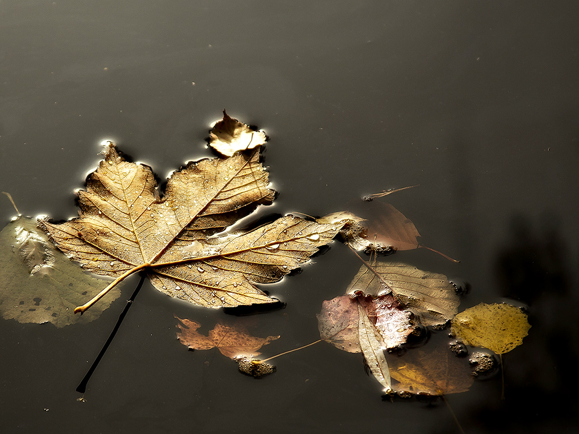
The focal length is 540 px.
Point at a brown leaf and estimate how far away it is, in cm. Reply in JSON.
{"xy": [188, 231], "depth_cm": 24.5}
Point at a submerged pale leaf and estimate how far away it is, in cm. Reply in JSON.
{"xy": [35, 279], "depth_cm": 25.0}
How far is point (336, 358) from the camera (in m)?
0.236
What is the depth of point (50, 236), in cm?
25.5
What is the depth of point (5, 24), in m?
0.311
